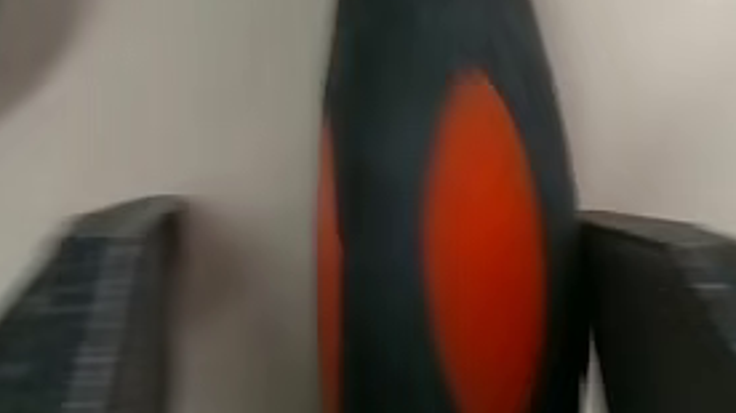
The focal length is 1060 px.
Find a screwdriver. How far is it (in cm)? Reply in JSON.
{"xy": [452, 307], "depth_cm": 9.2}
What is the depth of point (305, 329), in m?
0.103
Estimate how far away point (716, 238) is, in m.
0.088
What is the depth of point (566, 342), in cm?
9.5
